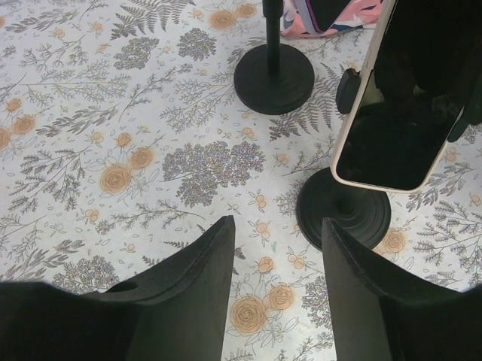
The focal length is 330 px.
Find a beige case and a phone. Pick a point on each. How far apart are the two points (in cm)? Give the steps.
Beige case: pixel (377, 44), depth ~ 18.6 cm
Phone: pixel (404, 116), depth ~ 21.0 cm
Difference across the image ~ 4.3 cm
Depth difference = 21.0 - 18.6 = 2.4 cm
Straight-line distance = sqrt(difference across the image**2 + depth difference**2) = sqrt(4.3**2 + 2.4**2) = 4.9 cm
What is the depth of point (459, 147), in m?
0.42
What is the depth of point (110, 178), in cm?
40.9
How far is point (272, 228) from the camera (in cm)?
38.7
